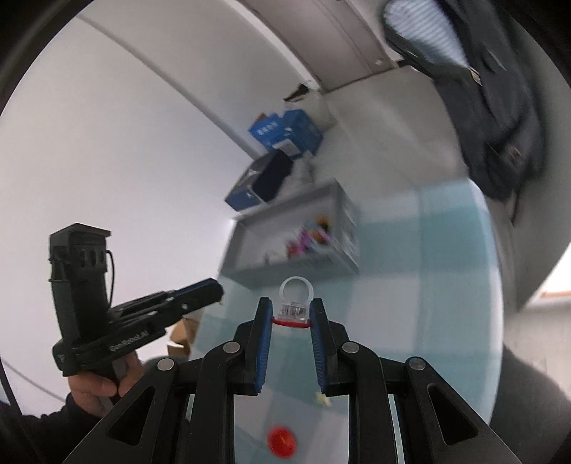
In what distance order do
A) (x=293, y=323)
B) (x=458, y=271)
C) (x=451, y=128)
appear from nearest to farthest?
(x=293, y=323), (x=458, y=271), (x=451, y=128)

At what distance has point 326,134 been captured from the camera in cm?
138.8

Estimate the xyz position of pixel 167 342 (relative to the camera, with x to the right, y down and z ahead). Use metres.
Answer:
(-0.602, 0.461, 0.867)

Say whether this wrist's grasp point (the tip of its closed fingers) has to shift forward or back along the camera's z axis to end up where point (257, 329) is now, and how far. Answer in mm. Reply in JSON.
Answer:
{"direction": "back", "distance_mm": 40}

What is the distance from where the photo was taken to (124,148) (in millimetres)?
735

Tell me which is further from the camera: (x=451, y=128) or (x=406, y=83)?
(x=406, y=83)

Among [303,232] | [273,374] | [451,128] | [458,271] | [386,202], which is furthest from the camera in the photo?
[451,128]

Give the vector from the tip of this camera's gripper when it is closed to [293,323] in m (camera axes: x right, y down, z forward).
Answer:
(-0.001, 0.007, -0.009)

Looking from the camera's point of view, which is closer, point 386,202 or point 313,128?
point 386,202

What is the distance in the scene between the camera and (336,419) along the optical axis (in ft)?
0.527

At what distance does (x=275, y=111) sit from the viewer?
1.473 meters

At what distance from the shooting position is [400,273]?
0.202 m

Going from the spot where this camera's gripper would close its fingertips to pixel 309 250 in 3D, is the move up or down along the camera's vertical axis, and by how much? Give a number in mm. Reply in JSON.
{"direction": "up", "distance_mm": 33}

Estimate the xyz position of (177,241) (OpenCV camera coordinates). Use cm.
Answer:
(-56.0, -2.9, 96.6)

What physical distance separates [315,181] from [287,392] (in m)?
1.092

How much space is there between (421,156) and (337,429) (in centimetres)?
99.6

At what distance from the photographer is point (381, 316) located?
0.635 feet

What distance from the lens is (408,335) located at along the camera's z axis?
166 mm

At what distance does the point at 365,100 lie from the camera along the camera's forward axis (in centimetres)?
136.2

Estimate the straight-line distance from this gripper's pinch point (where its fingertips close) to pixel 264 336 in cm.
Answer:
4.5

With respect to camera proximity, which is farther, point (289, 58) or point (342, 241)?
point (289, 58)

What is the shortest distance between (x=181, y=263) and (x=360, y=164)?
3.328 ft

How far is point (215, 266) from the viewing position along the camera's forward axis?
111.5cm

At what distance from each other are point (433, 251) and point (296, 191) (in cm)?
91.9

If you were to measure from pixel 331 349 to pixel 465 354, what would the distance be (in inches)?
5.62

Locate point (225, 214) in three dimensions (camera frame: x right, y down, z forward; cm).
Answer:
(-36.7, -18.2, 116.3)

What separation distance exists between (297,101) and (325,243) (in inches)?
52.54
